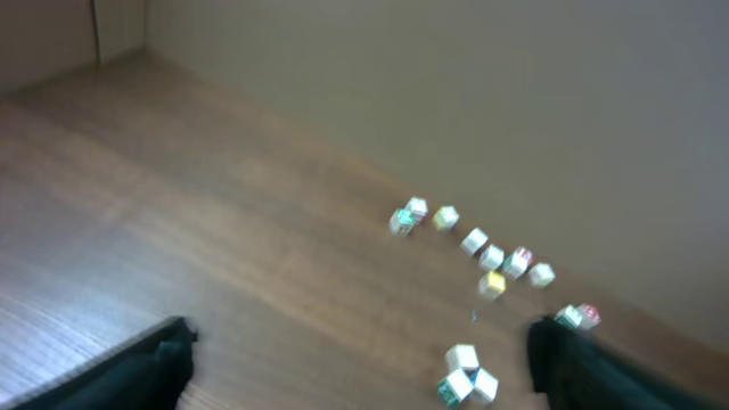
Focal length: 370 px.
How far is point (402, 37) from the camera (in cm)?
60.7
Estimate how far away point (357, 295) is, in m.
0.533
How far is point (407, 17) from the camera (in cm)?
58.8
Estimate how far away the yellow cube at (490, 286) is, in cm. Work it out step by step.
Real size ≈ 4.7 cm
Edges: (482, 295), (501, 276)
Size in pixels = √((501 - 482)² + (295 - 276)²) = 27 px
Distance from the camera = focal length · real size / size in pixels = 370 · 4.7 / 27 = 64.4 cm
